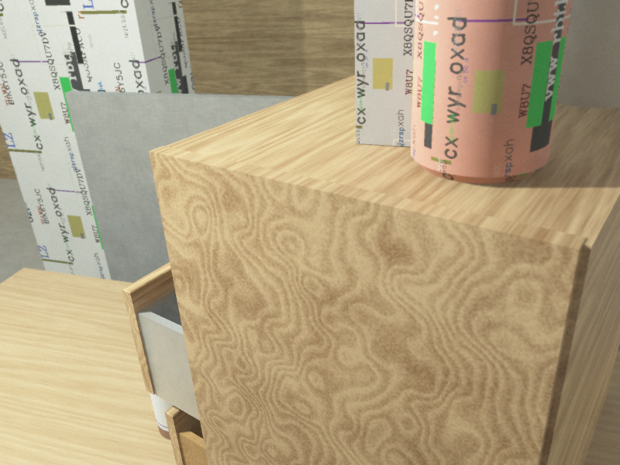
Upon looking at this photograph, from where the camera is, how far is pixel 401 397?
1.073 ft

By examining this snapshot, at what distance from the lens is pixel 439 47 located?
0.274 meters

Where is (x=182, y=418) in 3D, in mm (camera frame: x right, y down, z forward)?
(-130, 190, 571)

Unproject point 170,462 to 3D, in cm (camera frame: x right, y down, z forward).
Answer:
(-16.9, 27.8, 67.7)

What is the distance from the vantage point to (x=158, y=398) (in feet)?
2.225

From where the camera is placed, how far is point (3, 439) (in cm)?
72.2

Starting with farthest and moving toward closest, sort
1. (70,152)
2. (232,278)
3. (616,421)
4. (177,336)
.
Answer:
(70,152)
(616,421)
(177,336)
(232,278)

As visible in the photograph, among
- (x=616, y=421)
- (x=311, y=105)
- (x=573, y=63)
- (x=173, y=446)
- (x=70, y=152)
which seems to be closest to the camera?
(x=573, y=63)

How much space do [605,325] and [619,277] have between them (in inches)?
1.48

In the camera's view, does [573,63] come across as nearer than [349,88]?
Yes

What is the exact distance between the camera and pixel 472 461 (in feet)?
1.030

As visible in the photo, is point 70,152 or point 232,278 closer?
point 232,278

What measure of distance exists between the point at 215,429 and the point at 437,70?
349 mm

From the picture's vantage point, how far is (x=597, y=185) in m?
0.288

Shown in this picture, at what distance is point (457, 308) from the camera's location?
0.278 m

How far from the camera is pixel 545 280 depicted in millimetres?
244

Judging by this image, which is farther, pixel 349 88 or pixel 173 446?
pixel 173 446

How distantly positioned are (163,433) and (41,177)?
4.355ft

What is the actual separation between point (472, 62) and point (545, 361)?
0.145 meters

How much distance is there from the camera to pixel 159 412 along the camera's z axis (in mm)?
692

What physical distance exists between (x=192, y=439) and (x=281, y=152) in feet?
1.121

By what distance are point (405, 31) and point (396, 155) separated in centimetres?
7.2

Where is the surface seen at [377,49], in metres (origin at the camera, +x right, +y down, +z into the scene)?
(0.041, -0.110, 0.334)
